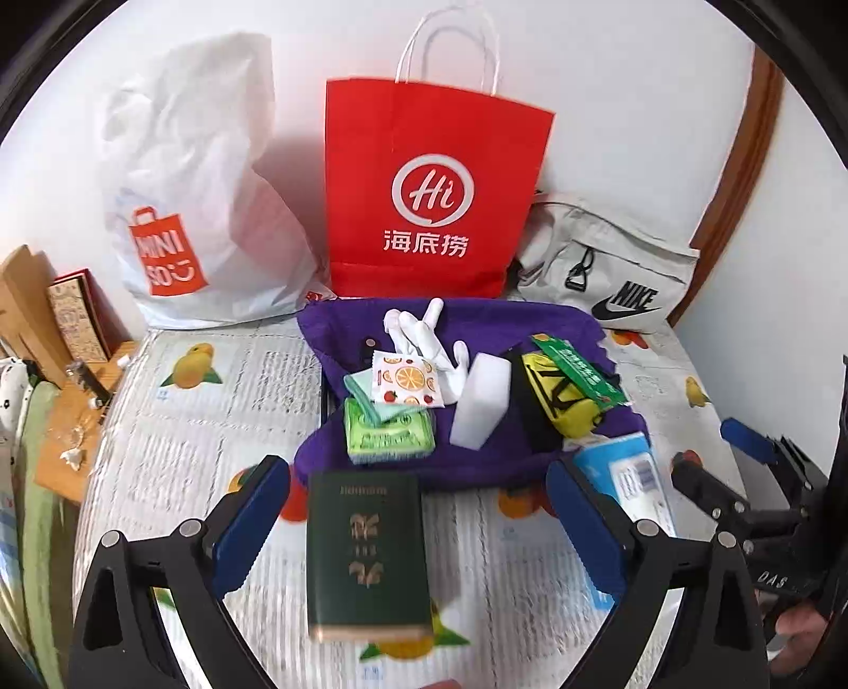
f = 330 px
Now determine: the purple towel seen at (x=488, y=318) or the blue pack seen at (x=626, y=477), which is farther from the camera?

The purple towel.

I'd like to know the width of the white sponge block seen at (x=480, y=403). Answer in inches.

1.5 in.

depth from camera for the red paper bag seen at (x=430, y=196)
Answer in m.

0.310 m.

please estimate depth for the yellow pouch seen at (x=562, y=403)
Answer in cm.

31.0 cm.

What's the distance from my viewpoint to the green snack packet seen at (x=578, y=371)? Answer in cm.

32.8 cm.

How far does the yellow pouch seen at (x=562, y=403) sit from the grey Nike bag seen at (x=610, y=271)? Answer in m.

0.215 m.

